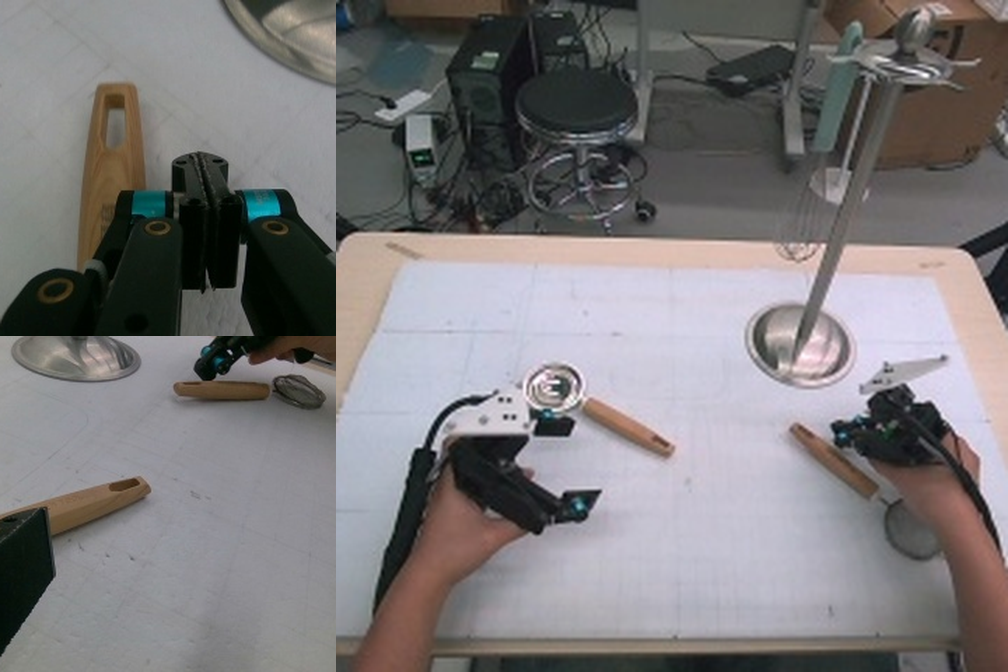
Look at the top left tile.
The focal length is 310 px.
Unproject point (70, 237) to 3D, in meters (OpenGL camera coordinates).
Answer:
(-0.037, -0.026, -0.114)

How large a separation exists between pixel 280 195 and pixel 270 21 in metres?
0.101

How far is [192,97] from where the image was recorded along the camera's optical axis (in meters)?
0.134

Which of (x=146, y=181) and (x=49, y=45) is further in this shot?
(x=49, y=45)

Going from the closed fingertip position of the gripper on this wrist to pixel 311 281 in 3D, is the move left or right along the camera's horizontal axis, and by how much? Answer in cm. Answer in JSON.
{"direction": "right", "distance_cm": 1.6}

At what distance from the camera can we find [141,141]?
0.397 ft

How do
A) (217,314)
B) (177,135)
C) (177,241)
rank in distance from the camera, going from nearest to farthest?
(177,241)
(217,314)
(177,135)

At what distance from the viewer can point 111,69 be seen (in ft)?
0.459

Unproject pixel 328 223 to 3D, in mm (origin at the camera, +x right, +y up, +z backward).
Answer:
(60, -21, -114)

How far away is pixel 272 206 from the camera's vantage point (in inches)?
3.02

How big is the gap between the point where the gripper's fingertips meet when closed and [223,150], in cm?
2.3

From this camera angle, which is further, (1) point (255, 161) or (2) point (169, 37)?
(2) point (169, 37)

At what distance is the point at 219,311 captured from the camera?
104mm

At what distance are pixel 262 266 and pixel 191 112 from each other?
3.28 inches

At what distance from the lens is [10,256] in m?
0.112

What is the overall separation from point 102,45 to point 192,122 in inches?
2.33

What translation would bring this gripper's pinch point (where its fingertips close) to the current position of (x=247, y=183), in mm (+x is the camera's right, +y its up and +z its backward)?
(23, 0, -7)

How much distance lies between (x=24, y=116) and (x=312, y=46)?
13.2 centimetres

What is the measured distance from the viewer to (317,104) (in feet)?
0.430

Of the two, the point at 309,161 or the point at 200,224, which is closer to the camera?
the point at 200,224

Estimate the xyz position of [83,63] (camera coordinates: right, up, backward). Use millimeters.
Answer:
(-40, 49, -141)

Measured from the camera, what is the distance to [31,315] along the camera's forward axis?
0.047m

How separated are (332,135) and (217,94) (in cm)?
5.0

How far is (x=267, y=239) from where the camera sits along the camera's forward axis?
0.063 metres

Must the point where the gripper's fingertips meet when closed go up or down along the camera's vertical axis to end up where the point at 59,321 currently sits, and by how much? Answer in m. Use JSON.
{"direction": "down", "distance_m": 0.017}

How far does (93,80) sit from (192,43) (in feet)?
0.163

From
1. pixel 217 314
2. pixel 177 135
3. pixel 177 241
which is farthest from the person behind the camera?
pixel 177 135
